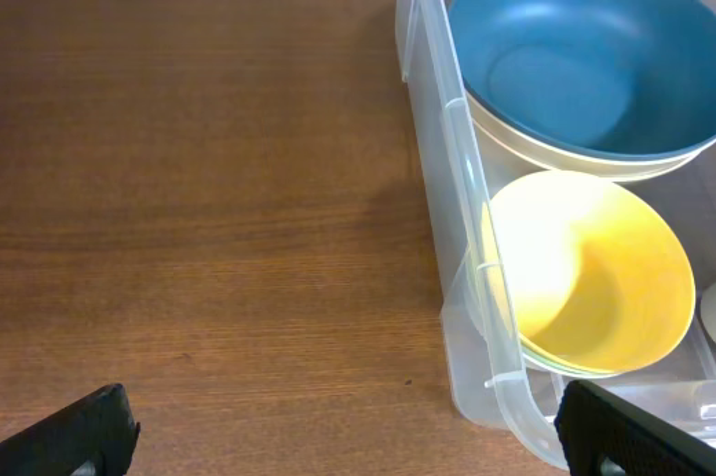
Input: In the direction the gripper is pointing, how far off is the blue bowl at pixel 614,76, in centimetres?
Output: 31.7 centimetres more.
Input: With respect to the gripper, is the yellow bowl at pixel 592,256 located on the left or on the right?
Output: My answer: right.
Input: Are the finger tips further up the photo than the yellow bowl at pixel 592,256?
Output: Nope.
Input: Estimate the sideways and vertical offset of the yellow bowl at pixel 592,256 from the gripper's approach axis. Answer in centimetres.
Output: Move the gripper 16.3 centimetres to the right and 6.4 centimetres down.
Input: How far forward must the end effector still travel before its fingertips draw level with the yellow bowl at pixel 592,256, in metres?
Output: Approx. 0.197 metres.
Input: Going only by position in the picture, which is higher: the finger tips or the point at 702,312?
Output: The point at 702,312 is higher in the picture.
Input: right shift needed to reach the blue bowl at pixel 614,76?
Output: Yep
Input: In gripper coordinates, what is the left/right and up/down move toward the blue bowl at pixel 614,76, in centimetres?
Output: The alignment correction needed for the blue bowl at pixel 614,76 in the gripper's frame is 21.5 centimetres to the right and 4.0 centimetres up.
